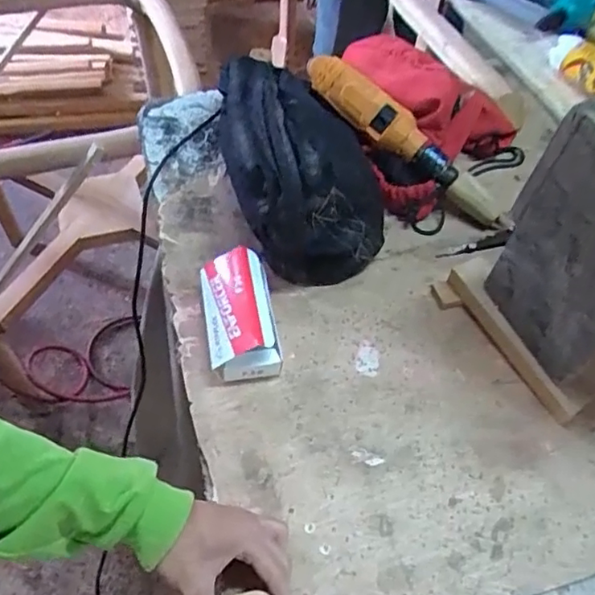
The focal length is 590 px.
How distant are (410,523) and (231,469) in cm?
17.5

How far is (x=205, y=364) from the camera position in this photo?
0.621 metres

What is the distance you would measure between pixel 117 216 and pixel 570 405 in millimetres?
1054

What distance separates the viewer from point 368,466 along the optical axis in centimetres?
57.3

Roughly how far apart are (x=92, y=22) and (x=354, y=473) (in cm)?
218.6

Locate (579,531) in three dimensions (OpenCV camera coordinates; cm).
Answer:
(26.3, 21.8, 54.6)

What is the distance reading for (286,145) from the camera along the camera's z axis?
0.644m

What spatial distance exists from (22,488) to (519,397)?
480mm

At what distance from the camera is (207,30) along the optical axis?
91.24 inches

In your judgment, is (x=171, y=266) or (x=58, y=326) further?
(x=58, y=326)

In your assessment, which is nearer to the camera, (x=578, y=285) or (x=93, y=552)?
(x=578, y=285)

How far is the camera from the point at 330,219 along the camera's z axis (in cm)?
64.1

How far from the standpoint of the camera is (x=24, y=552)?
16.52 inches

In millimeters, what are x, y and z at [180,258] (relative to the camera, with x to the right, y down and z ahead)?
(-140, -47, 702)

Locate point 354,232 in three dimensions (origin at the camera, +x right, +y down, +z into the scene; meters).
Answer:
(0.067, -0.075, 0.681)

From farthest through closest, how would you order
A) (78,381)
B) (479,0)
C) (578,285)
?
(78,381) → (479,0) → (578,285)

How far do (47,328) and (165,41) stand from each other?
2.529ft

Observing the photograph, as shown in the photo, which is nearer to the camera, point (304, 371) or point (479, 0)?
point (304, 371)

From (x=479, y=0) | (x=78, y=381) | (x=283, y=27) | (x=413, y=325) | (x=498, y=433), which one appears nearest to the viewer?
(x=498, y=433)

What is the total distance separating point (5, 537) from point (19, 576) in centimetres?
92.6

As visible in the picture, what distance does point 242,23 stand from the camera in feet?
7.382

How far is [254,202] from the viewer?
64.3 centimetres

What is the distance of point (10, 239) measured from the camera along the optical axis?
66.55 inches
